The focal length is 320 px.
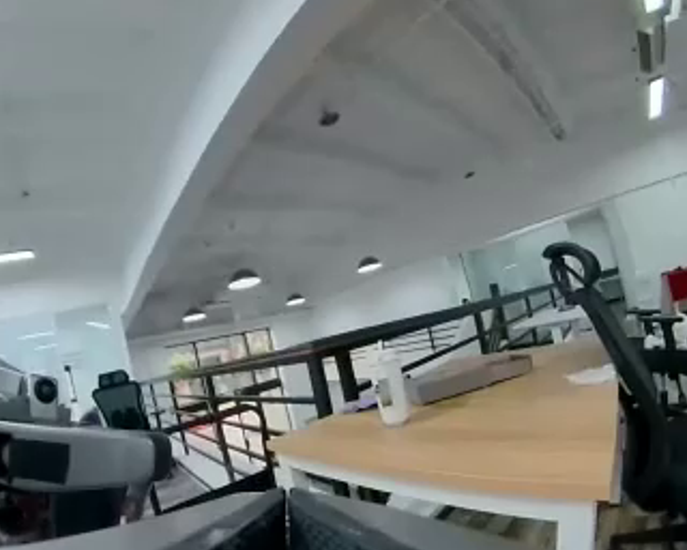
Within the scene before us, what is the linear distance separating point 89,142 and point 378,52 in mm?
2931

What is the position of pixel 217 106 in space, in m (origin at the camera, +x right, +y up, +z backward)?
(-0.631, 0.916, -1.589)

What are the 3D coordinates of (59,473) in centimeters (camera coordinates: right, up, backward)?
(-13.2, -8.9, -9.8)

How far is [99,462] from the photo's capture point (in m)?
0.109

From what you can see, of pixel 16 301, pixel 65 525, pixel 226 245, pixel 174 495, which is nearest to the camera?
pixel 65 525

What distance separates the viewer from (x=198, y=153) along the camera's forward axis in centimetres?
176.8

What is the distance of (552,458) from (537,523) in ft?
3.919

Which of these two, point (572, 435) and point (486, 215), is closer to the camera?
point (572, 435)

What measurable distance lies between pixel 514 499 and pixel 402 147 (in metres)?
4.994

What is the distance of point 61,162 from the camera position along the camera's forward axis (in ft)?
8.615

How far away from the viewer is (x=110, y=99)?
2.264 m

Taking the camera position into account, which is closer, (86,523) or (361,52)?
(86,523)

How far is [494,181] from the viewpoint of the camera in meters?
6.190

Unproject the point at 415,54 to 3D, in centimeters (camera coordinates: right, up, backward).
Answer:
(77.3, 224.5, -312.0)

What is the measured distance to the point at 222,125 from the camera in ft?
5.081

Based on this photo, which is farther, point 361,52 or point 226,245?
point 226,245

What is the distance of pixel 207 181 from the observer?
1987mm

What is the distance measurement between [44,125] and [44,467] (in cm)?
360.1

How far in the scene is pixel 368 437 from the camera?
29.28 inches

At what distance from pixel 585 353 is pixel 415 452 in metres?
0.829

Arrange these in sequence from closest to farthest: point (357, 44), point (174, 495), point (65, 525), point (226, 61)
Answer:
point (65, 525) < point (226, 61) < point (174, 495) < point (357, 44)

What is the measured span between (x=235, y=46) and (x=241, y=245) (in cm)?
517.6

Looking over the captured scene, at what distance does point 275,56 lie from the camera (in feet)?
4.105
